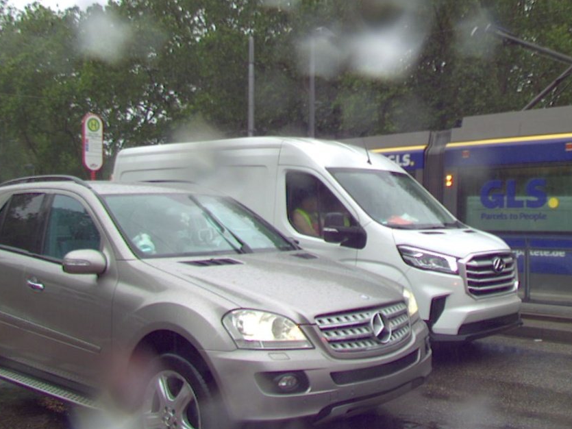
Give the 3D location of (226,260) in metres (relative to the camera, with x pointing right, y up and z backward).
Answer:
(-0.37, -0.28, -4.34)

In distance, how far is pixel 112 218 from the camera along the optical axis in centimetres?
456

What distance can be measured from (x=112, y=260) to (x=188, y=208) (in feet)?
3.12

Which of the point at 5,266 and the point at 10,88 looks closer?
the point at 5,266

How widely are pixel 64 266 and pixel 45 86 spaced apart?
5570 cm

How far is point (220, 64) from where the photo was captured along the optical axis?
41.5 metres

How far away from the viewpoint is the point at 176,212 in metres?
5.20

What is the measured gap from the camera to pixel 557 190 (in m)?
11.5

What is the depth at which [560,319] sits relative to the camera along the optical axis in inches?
335

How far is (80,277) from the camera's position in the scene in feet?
14.8

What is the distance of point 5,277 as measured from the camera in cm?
512

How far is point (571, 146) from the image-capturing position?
37.5 ft

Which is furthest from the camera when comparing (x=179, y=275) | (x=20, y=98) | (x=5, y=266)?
(x=20, y=98)

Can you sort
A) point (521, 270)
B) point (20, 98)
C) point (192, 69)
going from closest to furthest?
point (521, 270)
point (192, 69)
point (20, 98)

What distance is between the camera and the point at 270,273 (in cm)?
409

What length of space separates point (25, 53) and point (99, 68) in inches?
498

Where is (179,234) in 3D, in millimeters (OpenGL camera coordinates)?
(-912, -160, -5928)

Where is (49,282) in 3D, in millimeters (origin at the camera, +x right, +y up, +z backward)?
(-1584, -446, -4697)

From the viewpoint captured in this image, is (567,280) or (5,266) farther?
(567,280)

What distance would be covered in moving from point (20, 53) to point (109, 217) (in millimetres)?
63428

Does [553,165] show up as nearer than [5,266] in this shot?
No

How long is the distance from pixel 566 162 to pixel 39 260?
936 centimetres

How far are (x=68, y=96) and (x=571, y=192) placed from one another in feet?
150
